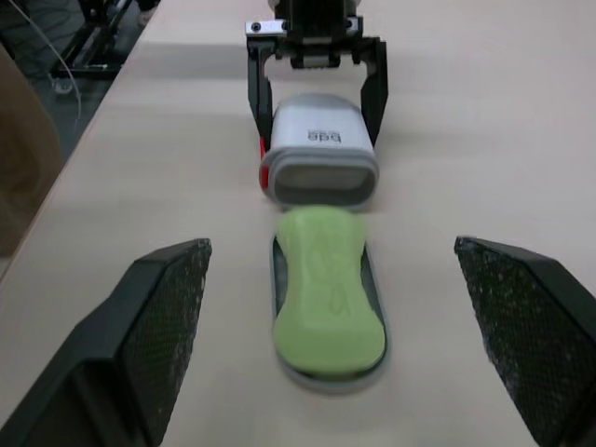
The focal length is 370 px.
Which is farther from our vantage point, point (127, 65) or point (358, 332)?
point (127, 65)

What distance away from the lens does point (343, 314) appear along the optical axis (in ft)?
0.517

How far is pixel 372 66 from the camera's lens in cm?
24.1

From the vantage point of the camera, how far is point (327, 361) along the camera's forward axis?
15.2cm

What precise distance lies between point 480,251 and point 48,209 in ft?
0.776

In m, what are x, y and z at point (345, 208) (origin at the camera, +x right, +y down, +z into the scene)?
(0.027, -0.009, 0.225)

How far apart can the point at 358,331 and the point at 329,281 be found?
0.083 ft

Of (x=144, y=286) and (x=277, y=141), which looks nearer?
(x=144, y=286)

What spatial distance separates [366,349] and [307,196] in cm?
10.1

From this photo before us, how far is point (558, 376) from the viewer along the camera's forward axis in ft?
0.210

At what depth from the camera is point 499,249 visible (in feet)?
0.272

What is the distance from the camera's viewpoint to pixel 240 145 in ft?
0.896

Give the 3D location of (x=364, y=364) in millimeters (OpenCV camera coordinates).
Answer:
(27, 61, 154)

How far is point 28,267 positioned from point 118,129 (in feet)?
0.424

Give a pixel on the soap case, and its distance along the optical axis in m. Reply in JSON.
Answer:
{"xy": [318, 140], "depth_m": 0.212}

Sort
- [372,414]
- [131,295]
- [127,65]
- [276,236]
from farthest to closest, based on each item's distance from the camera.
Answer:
[127,65] → [276,236] → [372,414] → [131,295]

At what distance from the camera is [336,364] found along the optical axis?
0.152 m

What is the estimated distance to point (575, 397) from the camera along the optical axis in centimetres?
6.0
